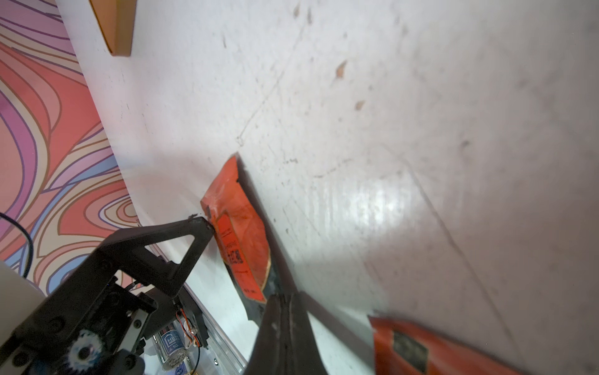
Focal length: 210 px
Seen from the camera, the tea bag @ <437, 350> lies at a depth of 56 mm.
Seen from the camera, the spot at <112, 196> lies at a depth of 529 mm.
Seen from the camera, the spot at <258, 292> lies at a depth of 113 mm.
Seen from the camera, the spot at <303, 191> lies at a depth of 79 mm.
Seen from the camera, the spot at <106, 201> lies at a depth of 523 mm.
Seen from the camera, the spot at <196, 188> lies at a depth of 160 mm.
